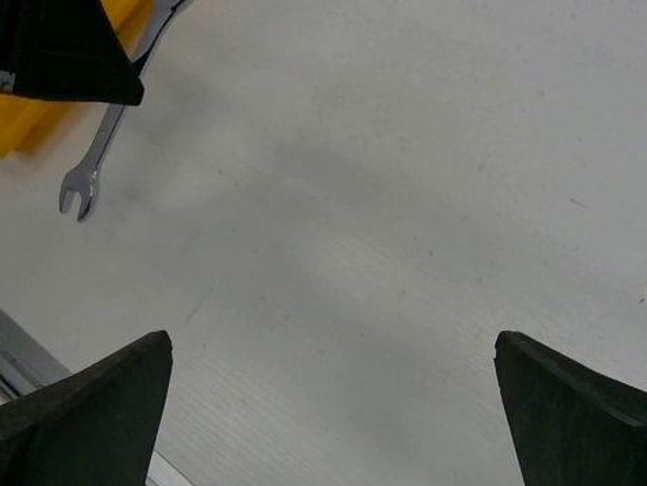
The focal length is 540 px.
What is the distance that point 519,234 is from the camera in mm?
325

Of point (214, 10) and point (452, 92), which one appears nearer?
point (452, 92)

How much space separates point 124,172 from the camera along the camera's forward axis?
414mm

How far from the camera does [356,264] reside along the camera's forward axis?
34.3 centimetres

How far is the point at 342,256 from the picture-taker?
0.348 meters

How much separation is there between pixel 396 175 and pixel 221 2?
224 millimetres

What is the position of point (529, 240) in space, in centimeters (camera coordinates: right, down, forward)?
(12.4, -0.1, 32.2)

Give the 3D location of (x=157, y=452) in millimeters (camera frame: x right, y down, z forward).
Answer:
(-103, 130, 332)

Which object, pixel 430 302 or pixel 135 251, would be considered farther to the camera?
pixel 135 251

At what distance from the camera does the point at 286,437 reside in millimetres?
316

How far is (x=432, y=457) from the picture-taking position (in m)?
0.293

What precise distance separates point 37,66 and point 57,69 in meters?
0.011

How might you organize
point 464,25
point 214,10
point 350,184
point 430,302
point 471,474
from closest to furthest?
point 471,474 < point 430,302 < point 350,184 < point 464,25 < point 214,10

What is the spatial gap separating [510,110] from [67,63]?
26.3 centimetres

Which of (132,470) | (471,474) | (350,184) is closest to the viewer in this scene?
(132,470)

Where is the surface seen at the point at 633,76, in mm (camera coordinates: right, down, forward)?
(200, -107, 343)

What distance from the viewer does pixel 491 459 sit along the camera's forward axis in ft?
0.937

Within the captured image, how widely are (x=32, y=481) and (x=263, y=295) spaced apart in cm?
27.0

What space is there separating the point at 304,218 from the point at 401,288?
0.082 metres

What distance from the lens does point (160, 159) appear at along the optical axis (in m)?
0.410

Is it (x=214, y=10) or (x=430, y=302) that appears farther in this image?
(x=214, y=10)

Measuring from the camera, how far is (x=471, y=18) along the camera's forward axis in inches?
15.31

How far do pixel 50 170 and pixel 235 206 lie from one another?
6.57 inches
